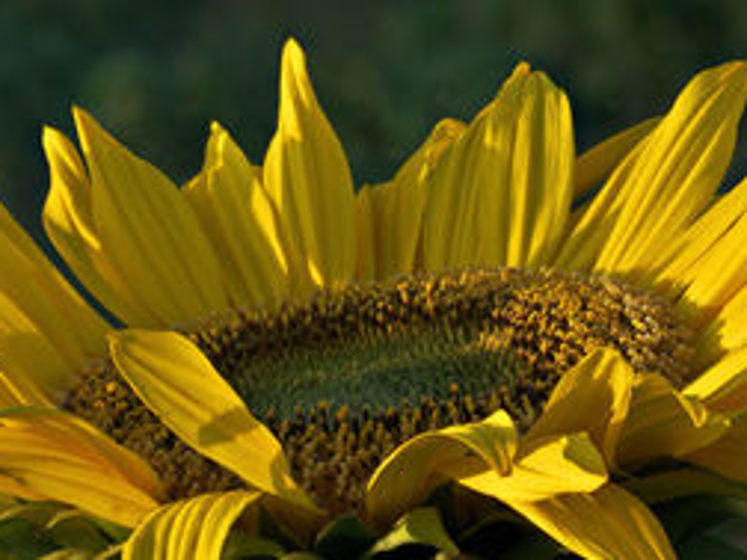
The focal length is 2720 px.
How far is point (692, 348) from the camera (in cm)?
42.0
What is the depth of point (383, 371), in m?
0.431
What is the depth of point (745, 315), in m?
0.409
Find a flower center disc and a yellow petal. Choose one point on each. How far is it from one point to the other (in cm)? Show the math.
Flower center disc: at (398, 365), depth ≈ 43.0 cm
Yellow petal: at (28, 466), depth ≈ 37.6 cm
Offset in the image plane ≈ 5.4 cm
Depth offset = 43.0 - 37.6 = 5.4 cm
Total distance = √(offset in the image plane² + depth offset²) = √(5.4² + 5.4²) = 7.6 cm
